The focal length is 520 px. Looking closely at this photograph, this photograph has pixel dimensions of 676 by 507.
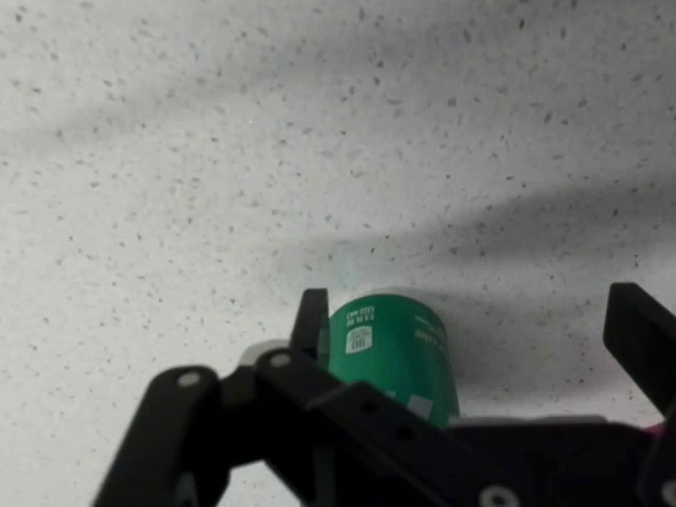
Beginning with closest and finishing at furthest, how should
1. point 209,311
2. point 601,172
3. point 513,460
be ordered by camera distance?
point 513,460
point 601,172
point 209,311

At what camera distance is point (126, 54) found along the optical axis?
18.3cm

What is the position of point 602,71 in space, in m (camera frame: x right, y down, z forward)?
(0.091, -0.062, 0.173)

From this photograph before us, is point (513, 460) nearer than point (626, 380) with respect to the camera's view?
Yes

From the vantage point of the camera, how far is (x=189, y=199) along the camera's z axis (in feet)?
0.701

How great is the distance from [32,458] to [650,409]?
0.348 metres

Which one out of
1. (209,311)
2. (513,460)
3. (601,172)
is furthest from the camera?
(209,311)

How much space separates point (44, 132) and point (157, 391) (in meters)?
0.141

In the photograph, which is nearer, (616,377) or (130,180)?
(130,180)

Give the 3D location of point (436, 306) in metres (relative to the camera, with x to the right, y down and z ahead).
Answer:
(0.045, 0.024, 0.235)

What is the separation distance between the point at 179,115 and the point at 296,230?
0.205 ft

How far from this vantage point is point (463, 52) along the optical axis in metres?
0.173

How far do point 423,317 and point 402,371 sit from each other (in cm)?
3.8

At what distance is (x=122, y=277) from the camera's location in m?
0.238

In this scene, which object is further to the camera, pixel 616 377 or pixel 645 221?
pixel 616 377

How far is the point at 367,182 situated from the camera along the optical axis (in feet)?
0.666

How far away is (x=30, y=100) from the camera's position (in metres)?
0.195

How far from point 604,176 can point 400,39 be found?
0.310 ft

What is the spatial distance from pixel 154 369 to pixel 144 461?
0.625ft

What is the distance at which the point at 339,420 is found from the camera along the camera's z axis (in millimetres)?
90

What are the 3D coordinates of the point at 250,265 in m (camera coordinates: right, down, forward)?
(-0.038, 0.005, 0.229)

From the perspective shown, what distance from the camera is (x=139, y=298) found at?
24.4 centimetres

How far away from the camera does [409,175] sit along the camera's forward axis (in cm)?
20.0
